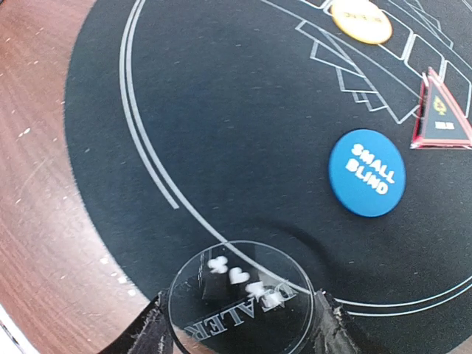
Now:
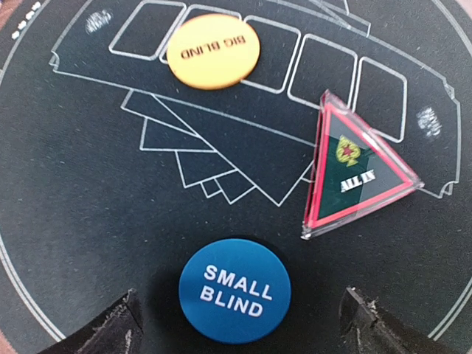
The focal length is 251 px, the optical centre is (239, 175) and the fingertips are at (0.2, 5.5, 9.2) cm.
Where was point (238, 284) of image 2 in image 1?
[374, 164]
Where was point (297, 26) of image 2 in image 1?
[410, 26]
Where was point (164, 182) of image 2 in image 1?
[327, 83]
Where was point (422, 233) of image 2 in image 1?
out of view
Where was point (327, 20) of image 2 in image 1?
[427, 30]
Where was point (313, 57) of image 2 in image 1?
[419, 48]
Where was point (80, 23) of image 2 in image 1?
out of view
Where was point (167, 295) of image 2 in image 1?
[322, 159]
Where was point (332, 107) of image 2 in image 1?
[432, 77]
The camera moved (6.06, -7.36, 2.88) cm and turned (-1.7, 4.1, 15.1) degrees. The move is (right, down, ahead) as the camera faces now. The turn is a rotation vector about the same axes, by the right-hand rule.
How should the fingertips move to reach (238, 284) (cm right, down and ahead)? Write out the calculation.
Match in image 1: (374, 164)
Lens distortion: too large to triangulate
Depth by eye: about 9.9 cm
Right of the camera: about -0.1 cm
Down from the camera: about 4.6 cm
From the fingertips = (right, down, depth) - fingertips = (-0.1, 4.6, 9.9) - (0.2, 5.5, 9.2) = (-0.3, -0.9, 0.7) cm
Would closing now pinch that exact spot? maybe
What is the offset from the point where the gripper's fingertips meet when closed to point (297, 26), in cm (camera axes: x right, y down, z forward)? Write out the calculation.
Match in image 1: (410, 26)
Lens distortion: too large to triangulate
Depth by eye: about 12.6 cm
Right of the camera: about 3.4 cm
Down from the camera: about -8.7 cm
From the fingertips = (right, down, depth) - fingertips = (3.4, -8.7, 12.6) - (0.2, 5.5, 9.2) = (3.2, -14.2, 3.4) cm
Would closing now pinch that exact spot? no
